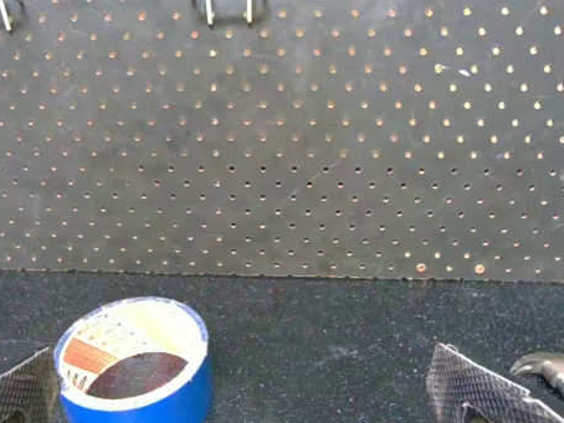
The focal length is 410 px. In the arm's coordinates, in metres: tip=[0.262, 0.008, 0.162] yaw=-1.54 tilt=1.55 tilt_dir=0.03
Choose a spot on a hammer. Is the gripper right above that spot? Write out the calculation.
Hammer: at (562, 370)
Where the gripper would land: below the image
Offset right in the image ≈ 0.205 m
Offset up in the image ≈ 0.117 m
Image right, in the arm's axes = (cos(yaw), sin(yaw)) = (cos(-1.54), sin(-1.54)) = (0.031, -1.000)
Image up, in the arm's axes = (-sin(yaw), cos(yaw)) = (1.000, 0.031)
Move = offset right × image right + offset up × image up = 0.205 × (0.031, -1.000) + 0.117 × (1.000, 0.031) = (0.123, -0.201) m
New position = tip + move = (0.262, 0.008) + (0.123, -0.201) = (0.385, -0.193) m
Length of the move = √(0.123² + (-0.201)²) = 0.236 m
Lined up (within 0.02 m)? 0.236 ≥ 0.02, so no
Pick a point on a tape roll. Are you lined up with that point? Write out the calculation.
Tape roll: at (131, 359)
Where the gripper would land: below the image
Offset right in the image ≈ -0.088 m
Offset up in the image ≈ 0.138 m
Image right, in the arm's axes = (cos(yaw), sin(yaw)) = (cos(-1.54), sin(-1.54)) = (0.031, -1.000)
Image up, in the arm's axes = (-sin(yaw), cos(yaw)) = (1.000, 0.031)
Move = offset right × image right + offset up × image up = -0.088 × (0.031, -1.000) + 0.138 × (1.000, 0.031) = (0.135, 0.092) m
New position = tip + move = (0.262, 0.008) + (0.135, 0.092) = (0.397, 0.100) m
Length of the move = √(0.135² + 0.092²) = 0.163 m
Lined up (within 0.02 m)? 0.163 ≥ 0.02, so no
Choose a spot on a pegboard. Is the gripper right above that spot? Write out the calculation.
Pegboard: at (347, 138)
Where the gripper would land: below the image
Offset right in the image ≈ 0.077 m
Offset up in the image ≈ 0.245 m
Image right, in the arm's axes = (cos(yaw), sin(yaw)) = (cos(-1.54), sin(-1.54)) = (0.031, -1.000)
Image up, in the arm's axes = (-sin(yaw), cos(yaw)) = (1.000, 0.031)
Move = offset right × image right + offset up × image up = 0.077 × (0.031, -1.000) + 0.245 × (1.000, 0.031) = (0.247, -0.069) m
New position = tip + move = (0.262, 0.008) + (0.247, -0.069) = (0.509, -0.061) m
Length of the move = √(0.247² + (-0.069)²) = 0.256 m
Lined up (within 0.02 m)? 0.256 ≥ 0.02, so no
